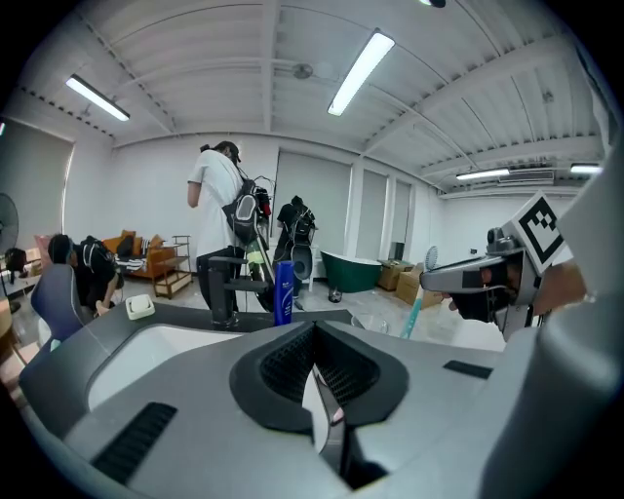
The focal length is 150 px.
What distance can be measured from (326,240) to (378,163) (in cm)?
217.5

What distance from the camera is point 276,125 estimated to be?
213.8 cm

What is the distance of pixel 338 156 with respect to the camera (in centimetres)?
272.0

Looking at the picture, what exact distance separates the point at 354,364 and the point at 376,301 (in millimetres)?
2484

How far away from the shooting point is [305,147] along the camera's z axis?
2.530 metres

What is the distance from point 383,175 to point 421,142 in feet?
3.810

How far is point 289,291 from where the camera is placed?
0.367 m

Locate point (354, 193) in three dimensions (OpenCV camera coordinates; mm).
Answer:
(842, -1150, 2887)

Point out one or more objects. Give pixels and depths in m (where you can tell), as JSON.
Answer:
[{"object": "blue bottle", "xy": [284, 291], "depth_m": 0.356}, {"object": "teal brush", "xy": [412, 317]}, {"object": "dark faucet", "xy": [225, 284], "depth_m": 0.329}]

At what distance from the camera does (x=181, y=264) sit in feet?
6.926

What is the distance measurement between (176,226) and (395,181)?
185.79 inches

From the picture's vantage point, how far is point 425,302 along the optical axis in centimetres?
193.6

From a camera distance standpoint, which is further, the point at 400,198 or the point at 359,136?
the point at 400,198

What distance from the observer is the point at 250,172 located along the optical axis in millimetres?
2362

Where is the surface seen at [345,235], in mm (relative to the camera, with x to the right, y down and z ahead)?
(680, -287, 3091)

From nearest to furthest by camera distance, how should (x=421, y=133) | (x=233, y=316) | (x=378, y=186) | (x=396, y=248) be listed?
(x=233, y=316)
(x=421, y=133)
(x=378, y=186)
(x=396, y=248)

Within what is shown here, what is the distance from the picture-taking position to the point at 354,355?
0.206 ft

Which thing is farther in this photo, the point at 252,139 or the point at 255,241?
the point at 252,139
